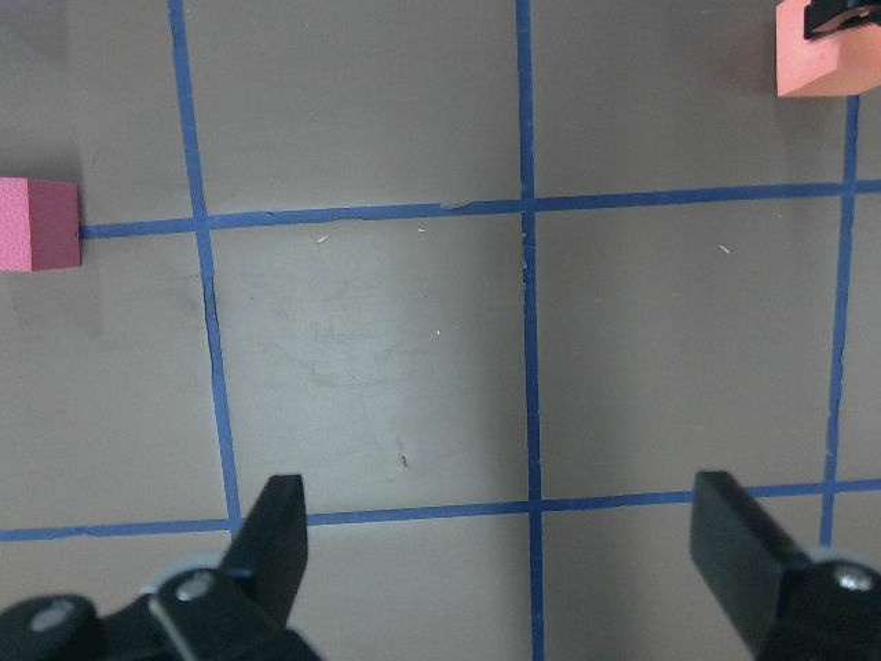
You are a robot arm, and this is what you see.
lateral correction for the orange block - right 22 cm
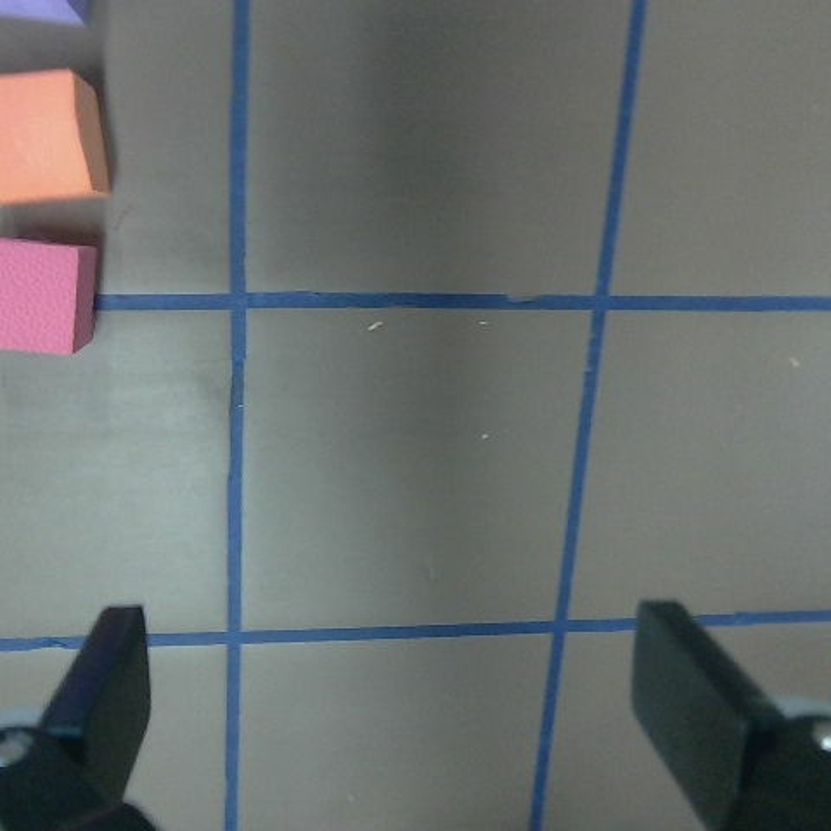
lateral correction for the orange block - left 17 cm
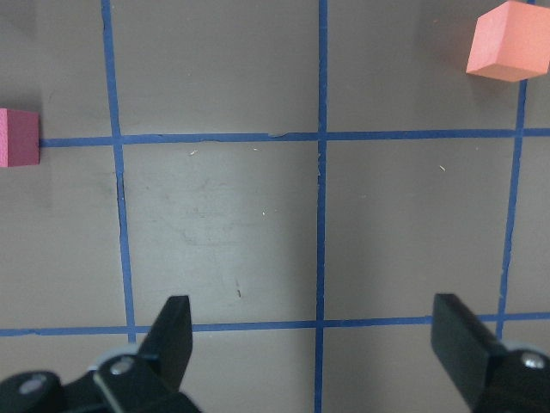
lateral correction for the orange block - right 22 cm
